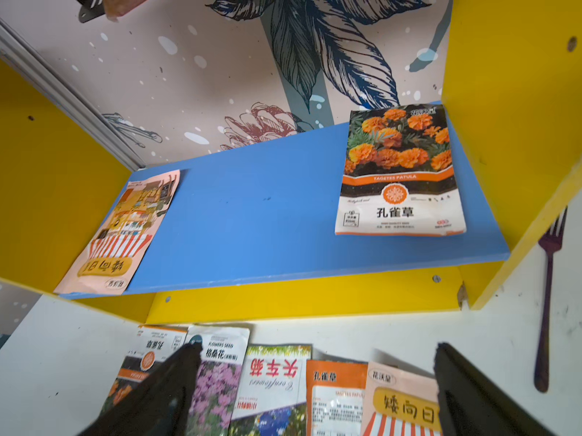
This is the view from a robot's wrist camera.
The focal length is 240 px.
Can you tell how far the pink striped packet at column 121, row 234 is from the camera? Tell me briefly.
The depth is 344 millimeters.
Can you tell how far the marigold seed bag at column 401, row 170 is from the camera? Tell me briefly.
The depth is 246 millimeters.
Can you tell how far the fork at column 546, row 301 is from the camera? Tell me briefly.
The depth is 256 millimeters.
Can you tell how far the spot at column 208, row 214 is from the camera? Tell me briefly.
The depth is 316 millimeters.
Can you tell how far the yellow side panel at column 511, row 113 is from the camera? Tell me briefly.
The depth is 151 millimeters.
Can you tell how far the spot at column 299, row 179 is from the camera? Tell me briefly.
The depth is 295 millimeters.
